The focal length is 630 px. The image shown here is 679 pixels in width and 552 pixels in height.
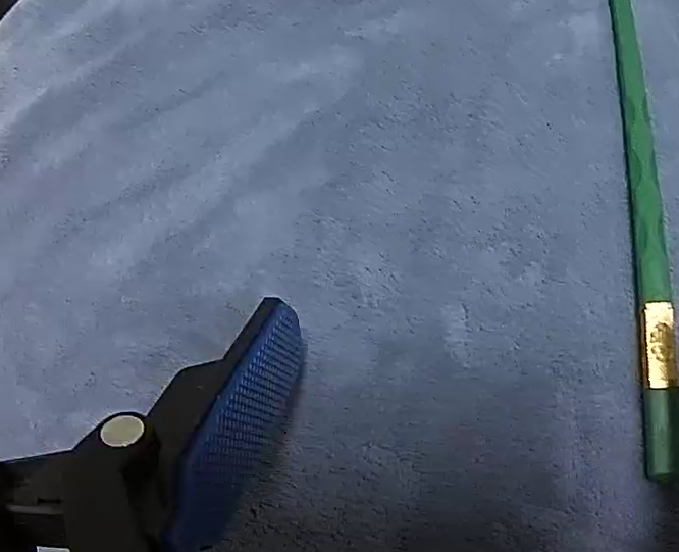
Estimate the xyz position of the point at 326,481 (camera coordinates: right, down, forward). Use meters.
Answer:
(-0.004, 0.043, 0.128)

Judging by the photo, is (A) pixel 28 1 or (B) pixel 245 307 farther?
(A) pixel 28 1

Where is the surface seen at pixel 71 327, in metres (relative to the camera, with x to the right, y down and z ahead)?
(-0.069, 0.016, 0.150)

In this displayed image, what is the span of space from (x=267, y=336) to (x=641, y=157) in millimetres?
101

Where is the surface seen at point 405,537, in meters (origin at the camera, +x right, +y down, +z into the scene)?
(0.011, 0.054, 0.121)

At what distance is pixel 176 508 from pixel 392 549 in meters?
0.06

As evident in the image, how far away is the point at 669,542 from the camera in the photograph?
11.0cm

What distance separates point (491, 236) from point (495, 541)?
0.228 ft

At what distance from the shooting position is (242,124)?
6.56 inches

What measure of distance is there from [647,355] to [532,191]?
4.9cm

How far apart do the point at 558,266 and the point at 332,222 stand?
54 millimetres

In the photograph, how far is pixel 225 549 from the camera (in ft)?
0.41

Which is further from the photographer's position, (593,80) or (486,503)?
(593,80)

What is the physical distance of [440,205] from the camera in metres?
0.15

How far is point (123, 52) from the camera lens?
0.609ft

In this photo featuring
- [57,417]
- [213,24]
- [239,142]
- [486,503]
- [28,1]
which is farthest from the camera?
[28,1]

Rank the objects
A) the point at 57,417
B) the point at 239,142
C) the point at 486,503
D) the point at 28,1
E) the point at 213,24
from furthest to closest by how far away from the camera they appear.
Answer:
the point at 28,1 → the point at 213,24 → the point at 239,142 → the point at 57,417 → the point at 486,503

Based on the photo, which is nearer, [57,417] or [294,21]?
[57,417]

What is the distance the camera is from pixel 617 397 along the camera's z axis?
124 millimetres

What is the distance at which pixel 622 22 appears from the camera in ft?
0.53

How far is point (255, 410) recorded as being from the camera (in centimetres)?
10.9

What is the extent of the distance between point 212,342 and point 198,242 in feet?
0.09

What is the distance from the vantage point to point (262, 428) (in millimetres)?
112
